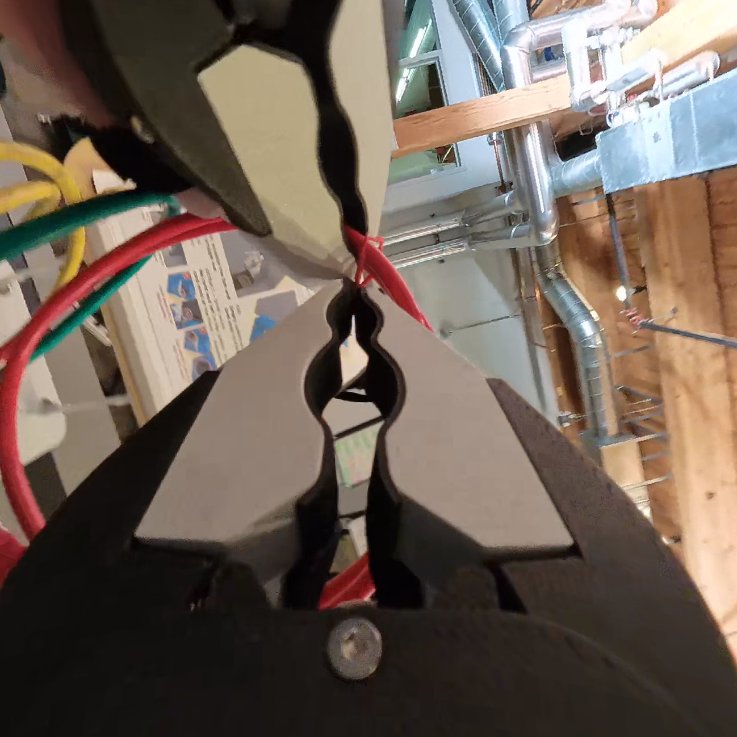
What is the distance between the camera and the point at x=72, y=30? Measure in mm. 74
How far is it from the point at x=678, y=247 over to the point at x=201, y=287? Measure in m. 3.322
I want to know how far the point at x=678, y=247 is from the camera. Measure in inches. 114.8
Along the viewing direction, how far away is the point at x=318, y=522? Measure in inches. 3.0
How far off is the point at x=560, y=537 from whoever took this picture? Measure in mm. 68
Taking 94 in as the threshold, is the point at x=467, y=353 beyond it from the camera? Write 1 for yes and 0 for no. 1
